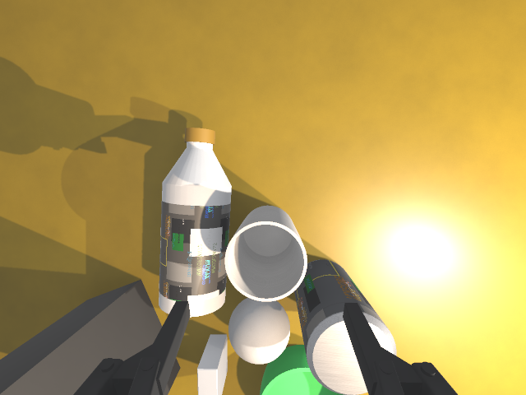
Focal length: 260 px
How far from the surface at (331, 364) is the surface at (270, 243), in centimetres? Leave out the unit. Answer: 14
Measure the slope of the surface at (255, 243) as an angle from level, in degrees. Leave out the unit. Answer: 0
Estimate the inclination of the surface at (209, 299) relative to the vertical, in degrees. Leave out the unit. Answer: 48
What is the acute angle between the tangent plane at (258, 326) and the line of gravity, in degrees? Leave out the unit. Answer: 55
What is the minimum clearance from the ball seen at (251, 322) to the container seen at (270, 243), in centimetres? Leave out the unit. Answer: 3
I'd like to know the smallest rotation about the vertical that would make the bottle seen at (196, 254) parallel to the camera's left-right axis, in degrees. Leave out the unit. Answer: 86
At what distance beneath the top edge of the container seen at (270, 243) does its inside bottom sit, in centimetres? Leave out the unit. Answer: 10
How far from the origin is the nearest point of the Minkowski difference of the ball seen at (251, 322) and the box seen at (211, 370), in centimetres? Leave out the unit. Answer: 2
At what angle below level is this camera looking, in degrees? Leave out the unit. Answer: 84
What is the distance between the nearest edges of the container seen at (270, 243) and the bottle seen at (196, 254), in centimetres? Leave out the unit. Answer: 1
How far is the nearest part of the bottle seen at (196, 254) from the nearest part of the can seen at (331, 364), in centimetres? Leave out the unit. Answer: 8
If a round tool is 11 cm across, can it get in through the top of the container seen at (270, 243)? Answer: no
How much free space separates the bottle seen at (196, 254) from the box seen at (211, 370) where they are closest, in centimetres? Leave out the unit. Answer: 6
